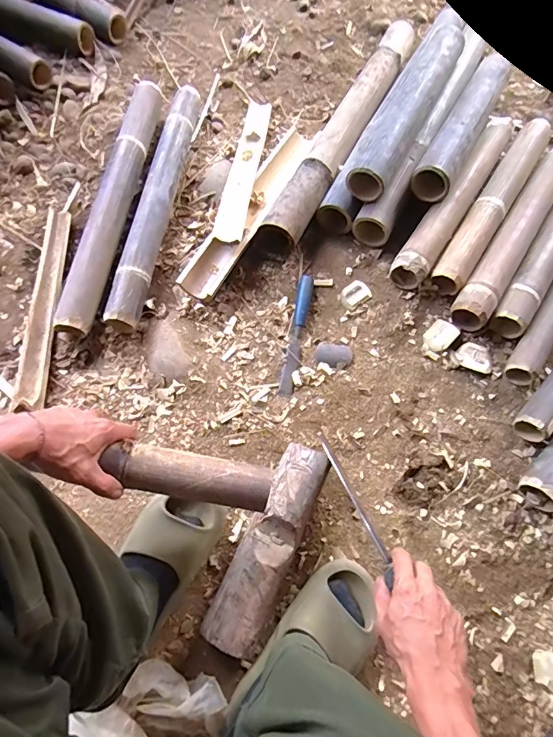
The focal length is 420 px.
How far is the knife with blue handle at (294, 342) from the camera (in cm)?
73.9
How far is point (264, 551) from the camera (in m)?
0.553
